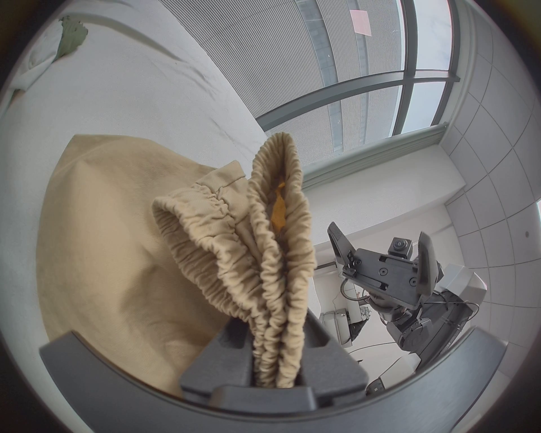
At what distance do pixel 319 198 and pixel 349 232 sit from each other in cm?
57.8

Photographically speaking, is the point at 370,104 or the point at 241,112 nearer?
the point at 241,112

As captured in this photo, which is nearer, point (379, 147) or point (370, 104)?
point (370, 104)

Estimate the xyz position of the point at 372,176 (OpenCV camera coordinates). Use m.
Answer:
(1.356, -0.531, 1.649)

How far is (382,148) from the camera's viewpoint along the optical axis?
137.1cm

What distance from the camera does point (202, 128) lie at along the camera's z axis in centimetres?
30.3

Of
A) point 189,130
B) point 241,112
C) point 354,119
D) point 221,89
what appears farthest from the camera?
point 354,119

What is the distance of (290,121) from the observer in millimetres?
1126

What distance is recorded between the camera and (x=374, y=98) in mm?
920

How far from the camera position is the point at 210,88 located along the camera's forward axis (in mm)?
407

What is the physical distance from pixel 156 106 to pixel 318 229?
72.34 inches

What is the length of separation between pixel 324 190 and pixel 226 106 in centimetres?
161.2

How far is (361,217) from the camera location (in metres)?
1.619

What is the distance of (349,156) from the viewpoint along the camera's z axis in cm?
146.9

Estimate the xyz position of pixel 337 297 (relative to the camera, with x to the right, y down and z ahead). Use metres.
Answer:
(1.097, 1.305, 2.031)

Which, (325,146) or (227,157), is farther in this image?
(325,146)

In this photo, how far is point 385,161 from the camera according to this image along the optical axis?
5.213ft

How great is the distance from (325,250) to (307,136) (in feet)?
5.696

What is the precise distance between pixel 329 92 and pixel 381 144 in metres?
0.929

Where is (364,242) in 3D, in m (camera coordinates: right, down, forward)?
(1.503, 0.405, 2.050)

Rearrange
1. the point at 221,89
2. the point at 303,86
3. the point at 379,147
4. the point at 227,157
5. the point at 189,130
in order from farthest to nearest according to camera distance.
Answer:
the point at 379,147 > the point at 303,86 > the point at 221,89 > the point at 227,157 > the point at 189,130

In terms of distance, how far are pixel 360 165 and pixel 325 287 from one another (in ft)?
6.227

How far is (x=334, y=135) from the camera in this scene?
1.311 meters
